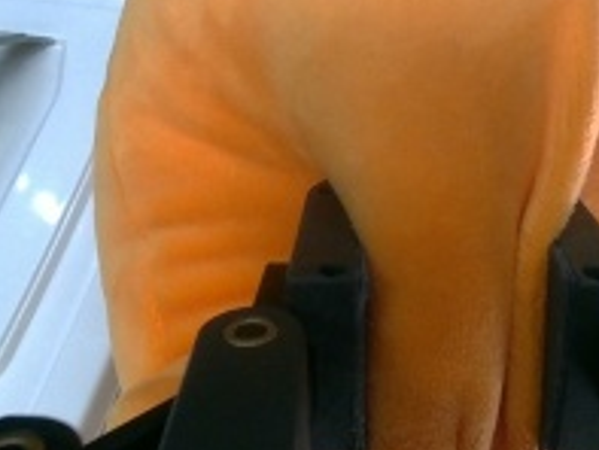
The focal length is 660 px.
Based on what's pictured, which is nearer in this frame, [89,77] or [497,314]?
[497,314]

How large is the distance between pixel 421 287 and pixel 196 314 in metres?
0.04

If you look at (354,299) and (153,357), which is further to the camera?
(153,357)

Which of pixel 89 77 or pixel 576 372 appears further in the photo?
pixel 89 77

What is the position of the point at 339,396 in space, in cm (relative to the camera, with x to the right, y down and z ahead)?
(0.5, 2.0, 7.9)

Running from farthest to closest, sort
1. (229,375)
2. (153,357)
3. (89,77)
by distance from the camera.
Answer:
1. (89,77)
2. (153,357)
3. (229,375)

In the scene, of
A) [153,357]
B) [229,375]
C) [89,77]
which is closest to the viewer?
[229,375]

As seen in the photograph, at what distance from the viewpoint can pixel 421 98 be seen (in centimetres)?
7.7

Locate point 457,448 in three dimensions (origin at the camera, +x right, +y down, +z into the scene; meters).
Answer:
(0.020, 0.029, 0.084)

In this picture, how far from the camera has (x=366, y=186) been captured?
0.08m

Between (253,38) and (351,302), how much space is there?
3.6 centimetres

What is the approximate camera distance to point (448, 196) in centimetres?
7.9

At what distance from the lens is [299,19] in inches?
3.16

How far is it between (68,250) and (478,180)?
196 mm

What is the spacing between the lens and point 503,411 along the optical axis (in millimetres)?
85

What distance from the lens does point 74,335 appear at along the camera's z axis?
0.23 m

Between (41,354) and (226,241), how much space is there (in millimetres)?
160

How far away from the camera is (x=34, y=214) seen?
24.9cm

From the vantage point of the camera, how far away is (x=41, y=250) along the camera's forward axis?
0.796ft

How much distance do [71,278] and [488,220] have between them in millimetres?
193

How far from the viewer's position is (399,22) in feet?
0.25

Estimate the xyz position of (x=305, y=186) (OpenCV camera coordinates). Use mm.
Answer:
(1, -6, 96)
